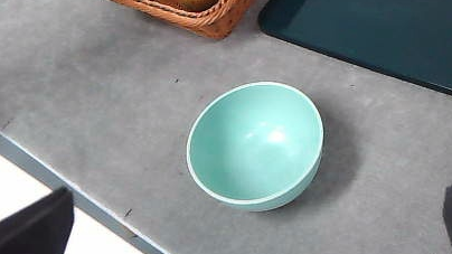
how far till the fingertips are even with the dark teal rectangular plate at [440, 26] roughly 39.4cm
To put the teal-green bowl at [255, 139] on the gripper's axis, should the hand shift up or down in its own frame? down
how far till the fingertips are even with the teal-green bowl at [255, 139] roughly 32.7cm
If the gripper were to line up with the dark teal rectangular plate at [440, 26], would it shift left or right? right
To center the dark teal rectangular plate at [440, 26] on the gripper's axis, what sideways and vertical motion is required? right by 18.4cm and down by 6.2cm
